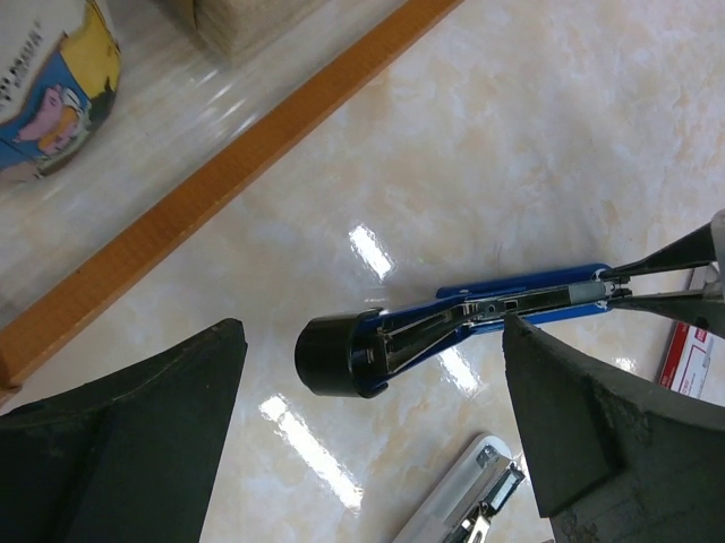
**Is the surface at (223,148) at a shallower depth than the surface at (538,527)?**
yes

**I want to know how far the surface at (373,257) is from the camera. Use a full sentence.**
Seen from the camera, the surface at (373,257) lies at a depth of 10.5 inches.

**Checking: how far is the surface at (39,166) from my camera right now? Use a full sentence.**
In this image, the depth of the surface at (39,166) is roughly 7.0 inches.

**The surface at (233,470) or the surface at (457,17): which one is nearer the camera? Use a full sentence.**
The surface at (233,470) and the surface at (457,17) differ in depth, and the closer of them is the surface at (233,470).

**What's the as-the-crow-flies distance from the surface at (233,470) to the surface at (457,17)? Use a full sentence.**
A straight line from the surface at (233,470) to the surface at (457,17) would be 12.5 inches long.

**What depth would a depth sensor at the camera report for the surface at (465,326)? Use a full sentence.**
The surface at (465,326) is at a depth of 9.8 inches.

